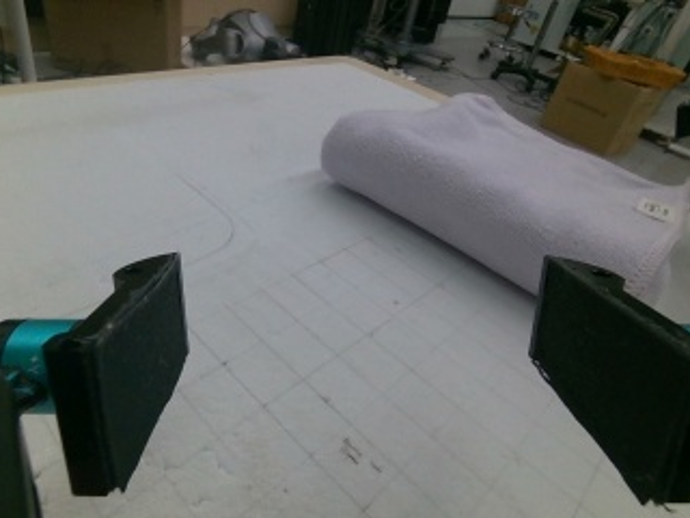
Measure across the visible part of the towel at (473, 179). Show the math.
Actual span ≈ 18.1 cm
Opposite edges: (336, 122), (665, 259)
Span in the image = √((665 - 336)² + (259 - 122)²) = 356 px
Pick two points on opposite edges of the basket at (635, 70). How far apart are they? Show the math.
Actual span ≈ 46.5 cm
Opposite edges: (585, 56), (679, 80)
Span in the image = √((679 - 585)² + (80 - 56)²) = 97 px
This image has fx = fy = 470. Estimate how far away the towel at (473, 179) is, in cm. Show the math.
Depth = focal length × actual span / span in the image = 470 × 18.1 / 356 = 23.9 cm
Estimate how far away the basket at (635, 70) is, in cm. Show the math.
Depth = focal length × actual span / span in the image = 470 × 46.5 / 97 = 225.3 cm
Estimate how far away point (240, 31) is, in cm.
235.3
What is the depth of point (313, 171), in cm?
31.9
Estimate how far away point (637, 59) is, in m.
2.40
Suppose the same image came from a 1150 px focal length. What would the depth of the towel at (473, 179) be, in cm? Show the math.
Depth = focal length × actual span / span in the image = 1150 × 18.1 / 356 = 58.5 cm
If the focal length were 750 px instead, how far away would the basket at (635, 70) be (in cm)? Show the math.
Depth = focal length × actual span / span in the image = 750 × 46.5 / 97 = 359.5 cm
